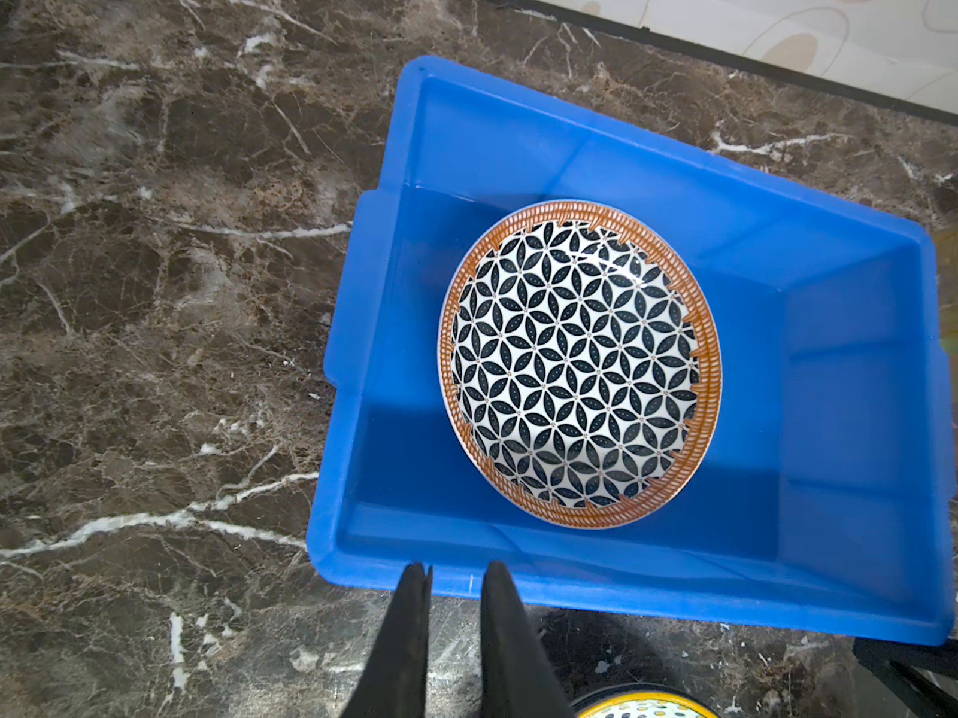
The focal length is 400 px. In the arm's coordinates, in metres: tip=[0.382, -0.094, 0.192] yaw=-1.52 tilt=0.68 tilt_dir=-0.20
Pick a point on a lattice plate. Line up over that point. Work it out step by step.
Lattice plate: pixel (578, 364)
Spot straight below the gripper: (397, 495)
Gap right in the picture ≈ 0.127 m
Gap up in the picture ≈ 0.084 m
Picture right, in the arm's axes = (cos(yaw), sin(yaw)) = (cos(-1.52), sin(-1.52)) = (0.051, -0.999)
Picture up, in the arm's axes = (-sin(yaw), cos(yaw)) = (0.999, 0.051)
Move = gap right × picture right + gap up × picture up = 0.127 × (0.051, -0.999) + 0.084 × (0.999, 0.051) = (0.090, -0.123) m
Goal = tip + move = (0.382, -0.094) + (0.090, -0.123) = (0.472, -0.217) m
Distance to move = √(0.090² + (-0.123)²) = 0.152 m
Lined up already (within 0.02 m)? 0.152 ≥ 0.02, so no
